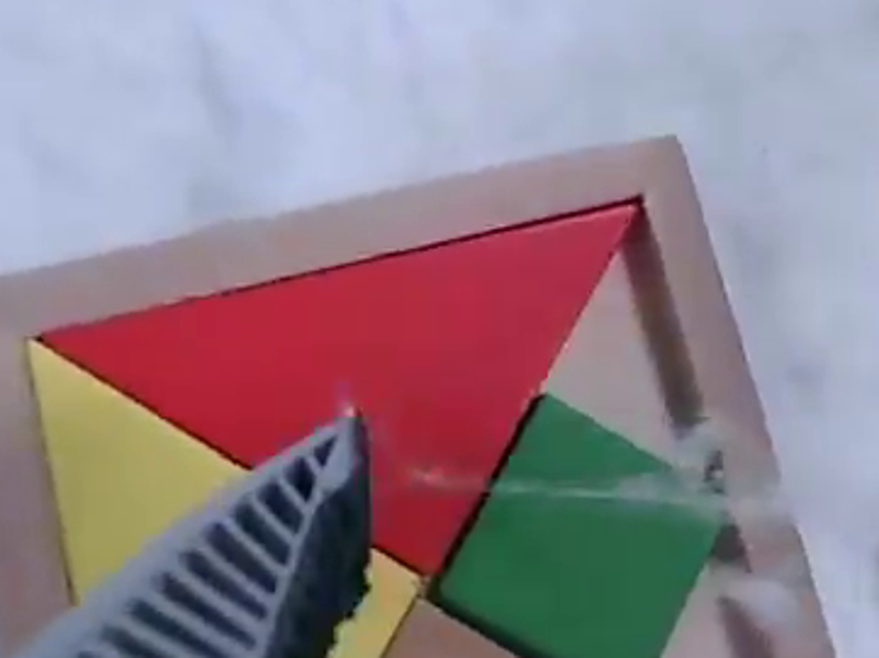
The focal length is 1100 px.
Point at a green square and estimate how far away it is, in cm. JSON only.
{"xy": [578, 539], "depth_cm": 16.1}
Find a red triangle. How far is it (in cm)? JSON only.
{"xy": [385, 337], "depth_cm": 16.3}
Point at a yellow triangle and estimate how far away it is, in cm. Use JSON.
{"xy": [118, 466], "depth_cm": 15.3}
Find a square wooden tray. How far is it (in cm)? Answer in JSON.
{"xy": [288, 244], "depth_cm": 16.4}
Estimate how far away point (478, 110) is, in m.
0.183
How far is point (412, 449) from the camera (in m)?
0.160
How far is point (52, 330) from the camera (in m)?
0.155
